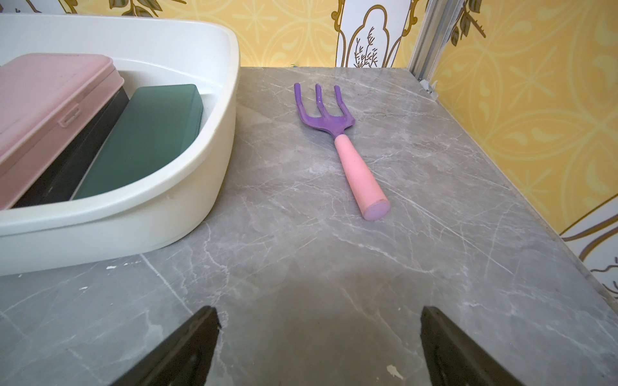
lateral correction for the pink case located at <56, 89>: left
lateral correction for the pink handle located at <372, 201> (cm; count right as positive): +5.0
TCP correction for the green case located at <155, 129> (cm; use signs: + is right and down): -16.1, -4.5
